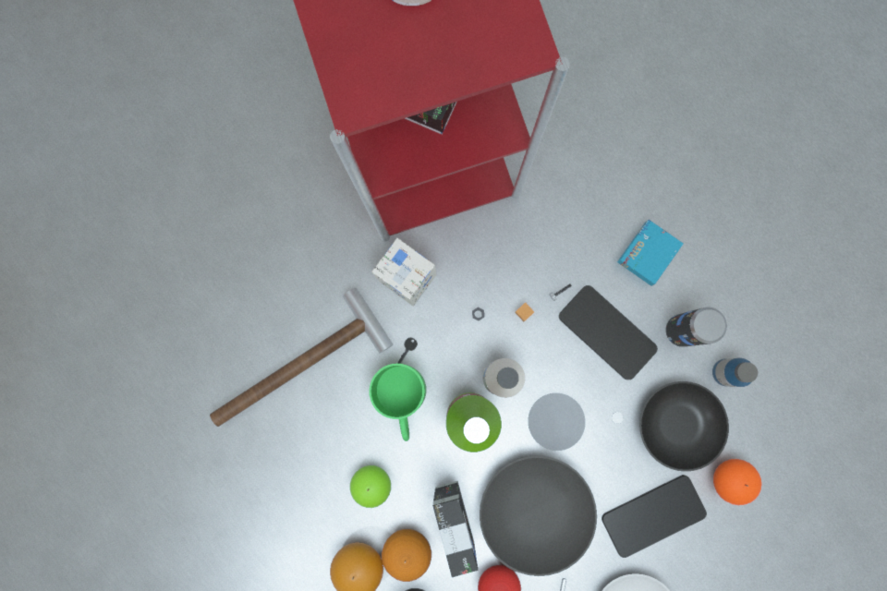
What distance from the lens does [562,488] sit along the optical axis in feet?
3.897

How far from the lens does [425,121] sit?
37.73 inches

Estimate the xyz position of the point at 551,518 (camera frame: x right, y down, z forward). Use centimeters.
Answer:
(16.9, 35.0, 118.7)

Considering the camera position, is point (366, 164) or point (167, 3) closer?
point (366, 164)

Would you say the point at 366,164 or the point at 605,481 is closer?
the point at 366,164

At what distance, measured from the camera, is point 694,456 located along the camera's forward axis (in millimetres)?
1185

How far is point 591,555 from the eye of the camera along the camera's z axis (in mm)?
1185

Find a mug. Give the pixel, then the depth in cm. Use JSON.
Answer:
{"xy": [397, 393], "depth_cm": 121.0}

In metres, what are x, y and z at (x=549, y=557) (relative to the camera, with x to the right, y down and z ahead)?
(0.163, 0.404, 1.166)

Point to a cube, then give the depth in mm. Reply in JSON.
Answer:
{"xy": [524, 312], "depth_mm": 1204}

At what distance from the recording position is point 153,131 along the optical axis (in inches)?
49.75

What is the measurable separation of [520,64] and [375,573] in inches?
30.41

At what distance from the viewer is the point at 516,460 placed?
3.798ft

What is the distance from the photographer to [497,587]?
112.3cm

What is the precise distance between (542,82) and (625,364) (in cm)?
48.6

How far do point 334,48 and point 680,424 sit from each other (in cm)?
80.8

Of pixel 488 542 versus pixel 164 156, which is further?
pixel 164 156

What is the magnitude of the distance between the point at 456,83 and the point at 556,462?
2.151 ft

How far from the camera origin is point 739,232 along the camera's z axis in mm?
1236
